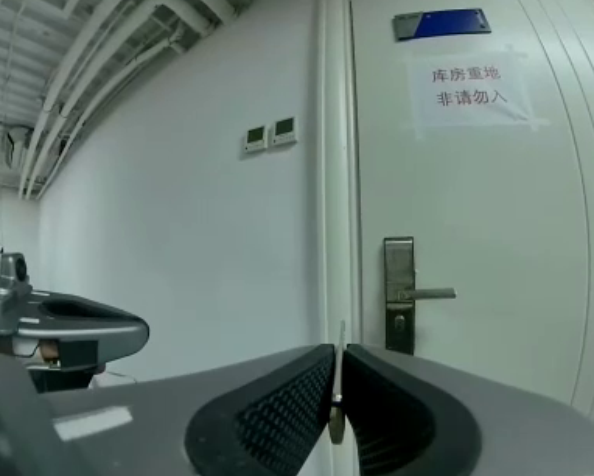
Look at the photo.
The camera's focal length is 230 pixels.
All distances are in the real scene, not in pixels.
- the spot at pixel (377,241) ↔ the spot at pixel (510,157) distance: 37.8 cm
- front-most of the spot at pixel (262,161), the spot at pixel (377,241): the spot at pixel (377,241)
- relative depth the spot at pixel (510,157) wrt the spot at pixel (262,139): -33.7 cm
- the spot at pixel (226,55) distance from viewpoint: 87.1 cm
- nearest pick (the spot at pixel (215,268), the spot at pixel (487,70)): the spot at pixel (487,70)
